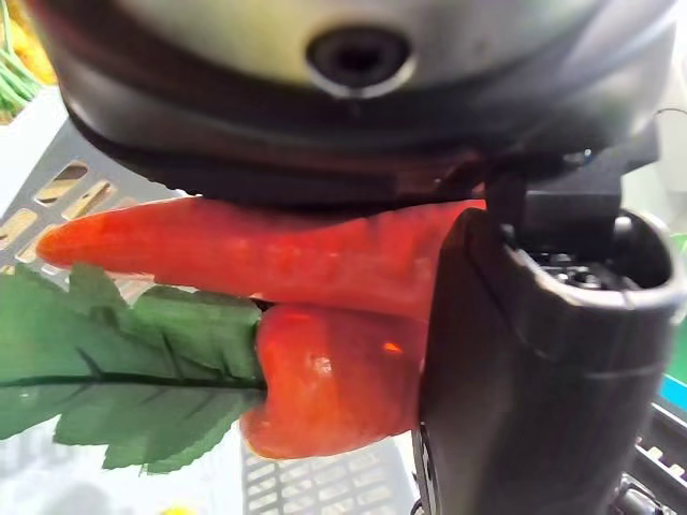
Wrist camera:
* **distance from the surface at <18, 270> to the surface at <228, 349>:** 5.4 cm
* **camera distance difference the surface at <18, 270> vs the surface at <473, 132>:** 2.8 cm
* **nearer the camera, the surface at <239, 177> or the surface at <183, 447>:** the surface at <239, 177>
* **the surface at <240, 189> depth estimate:** 6.7 cm
* **real distance the surface at <239, 177> to the surface at <473, 132>:** 4.3 cm
* **viewer distance to the surface at <228, 349>:** 8.3 cm
* **the surface at <81, 437> depth value:** 7.9 cm
